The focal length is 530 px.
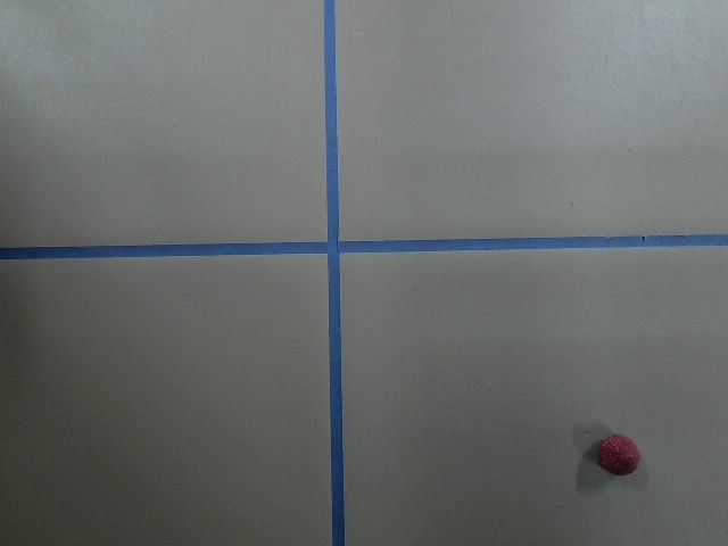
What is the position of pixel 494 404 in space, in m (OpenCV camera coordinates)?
(0.107, 0.106, 0.436)

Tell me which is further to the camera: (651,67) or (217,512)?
(651,67)

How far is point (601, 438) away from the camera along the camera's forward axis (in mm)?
436

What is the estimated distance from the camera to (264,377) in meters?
0.435

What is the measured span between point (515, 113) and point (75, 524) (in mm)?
500

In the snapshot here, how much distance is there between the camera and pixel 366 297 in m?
0.442

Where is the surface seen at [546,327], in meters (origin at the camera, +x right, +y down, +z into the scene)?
(0.152, 0.043, 0.443)

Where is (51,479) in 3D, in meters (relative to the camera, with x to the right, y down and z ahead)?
(-0.253, 0.164, 0.426)

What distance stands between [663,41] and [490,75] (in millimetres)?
159

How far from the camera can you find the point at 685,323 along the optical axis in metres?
0.446

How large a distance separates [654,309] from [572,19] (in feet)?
0.865

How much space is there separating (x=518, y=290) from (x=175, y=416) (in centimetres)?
30.1

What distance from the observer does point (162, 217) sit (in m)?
0.445

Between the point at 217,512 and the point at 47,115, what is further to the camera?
the point at 47,115

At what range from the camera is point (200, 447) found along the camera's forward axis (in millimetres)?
429

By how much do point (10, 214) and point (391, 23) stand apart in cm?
36.4

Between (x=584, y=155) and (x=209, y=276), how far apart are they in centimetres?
33.6

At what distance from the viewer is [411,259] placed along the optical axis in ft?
1.463

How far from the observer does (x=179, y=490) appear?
426mm

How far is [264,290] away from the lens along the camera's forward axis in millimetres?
441
